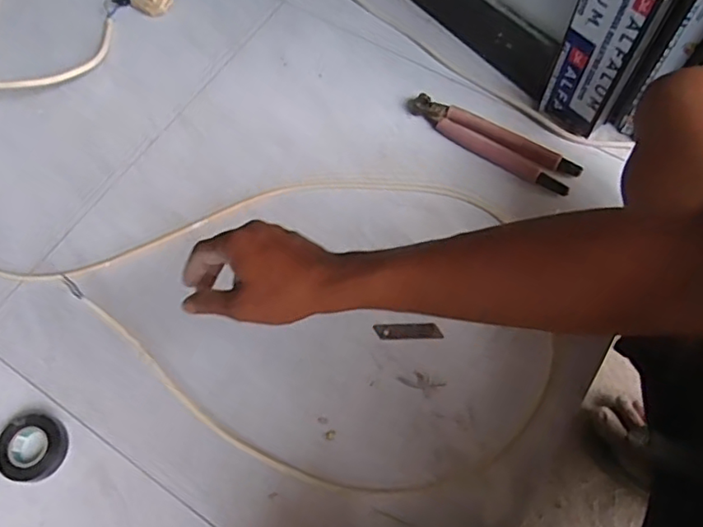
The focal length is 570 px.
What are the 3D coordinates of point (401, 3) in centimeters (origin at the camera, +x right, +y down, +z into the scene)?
(7.2, -37.8, 83.5)

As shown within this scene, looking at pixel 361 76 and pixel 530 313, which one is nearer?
pixel 530 313

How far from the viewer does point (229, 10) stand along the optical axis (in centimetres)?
84.4

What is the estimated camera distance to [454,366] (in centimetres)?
60.5

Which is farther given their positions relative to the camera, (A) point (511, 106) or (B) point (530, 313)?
(A) point (511, 106)

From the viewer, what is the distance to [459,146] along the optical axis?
28.44 inches

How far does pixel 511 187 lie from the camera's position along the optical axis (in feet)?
2.28

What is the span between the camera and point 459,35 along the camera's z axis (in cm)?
80.1

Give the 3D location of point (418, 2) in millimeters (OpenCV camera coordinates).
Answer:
(96, -374, 825)

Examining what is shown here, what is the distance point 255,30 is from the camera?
82.1cm

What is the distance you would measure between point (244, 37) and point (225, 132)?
0.547 feet

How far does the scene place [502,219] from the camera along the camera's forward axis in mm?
679

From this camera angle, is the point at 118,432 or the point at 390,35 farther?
the point at 390,35

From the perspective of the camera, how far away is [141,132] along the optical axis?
2.465 ft

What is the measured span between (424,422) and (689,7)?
0.48 metres

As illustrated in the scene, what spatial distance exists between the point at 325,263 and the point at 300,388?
0.22 meters

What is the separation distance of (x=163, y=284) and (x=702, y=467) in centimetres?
54.0

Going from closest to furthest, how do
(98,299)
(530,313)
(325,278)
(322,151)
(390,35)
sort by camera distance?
(530,313) < (325,278) < (98,299) < (322,151) < (390,35)

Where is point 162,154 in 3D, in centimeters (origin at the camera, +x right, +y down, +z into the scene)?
(-24.3, -14.0, 73.8)

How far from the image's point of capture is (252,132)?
750 millimetres

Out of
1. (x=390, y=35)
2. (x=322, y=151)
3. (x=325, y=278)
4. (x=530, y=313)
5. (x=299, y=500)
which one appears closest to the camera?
(x=530, y=313)

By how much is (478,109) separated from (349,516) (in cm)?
50.3

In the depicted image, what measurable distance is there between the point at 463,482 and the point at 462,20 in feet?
1.91
